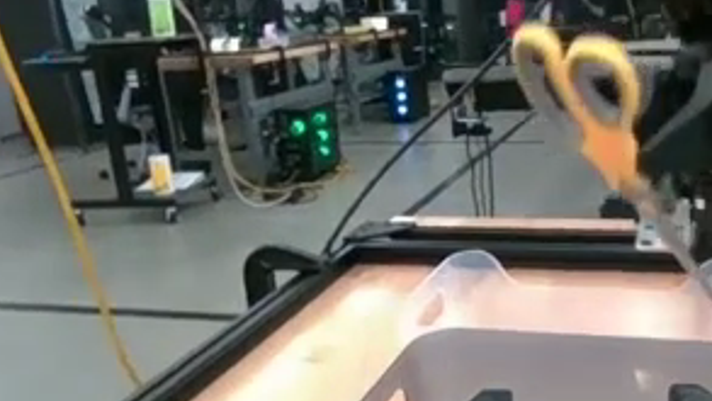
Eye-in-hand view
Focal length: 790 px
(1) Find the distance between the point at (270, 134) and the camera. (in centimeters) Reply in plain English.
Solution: The camera sees the point at (270, 134) at a depth of 486 centimetres.
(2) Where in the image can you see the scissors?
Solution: (581, 88)
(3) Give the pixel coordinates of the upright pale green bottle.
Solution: I can't spot any upright pale green bottle.
